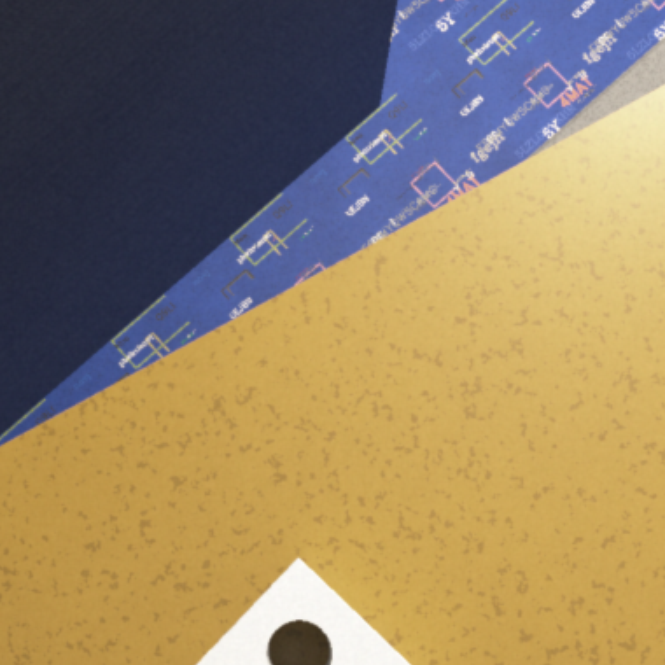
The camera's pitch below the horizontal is 76°.
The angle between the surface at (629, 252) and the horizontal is 0°.
